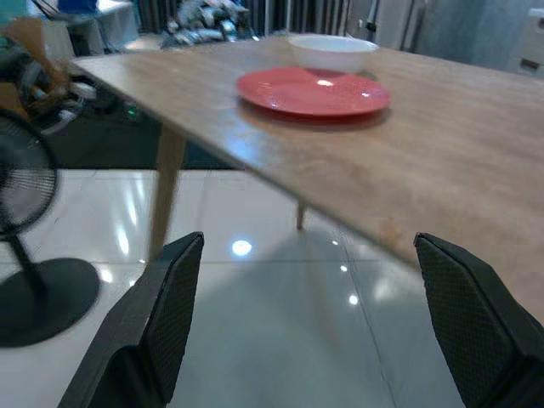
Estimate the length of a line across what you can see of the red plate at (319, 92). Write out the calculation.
Physical span ~ 18.7 cm
Edges: (237, 83), (388, 101)
Span in pixels = sqrt((388 - 237)**2 + (101 - 83)**2) = 152 px
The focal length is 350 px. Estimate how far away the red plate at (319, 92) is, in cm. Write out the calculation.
Distance from the camera = focal length * physical span / span in pixels = 350 * 18.7 / 152 = 43.1 cm
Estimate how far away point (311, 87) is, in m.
0.470
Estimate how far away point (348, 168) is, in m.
0.291
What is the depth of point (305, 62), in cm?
53.9
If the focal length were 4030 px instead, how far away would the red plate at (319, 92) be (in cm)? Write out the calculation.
Distance from the camera = focal length * physical span / span in pixels = 4030 * 18.7 / 152 = 495.8 cm
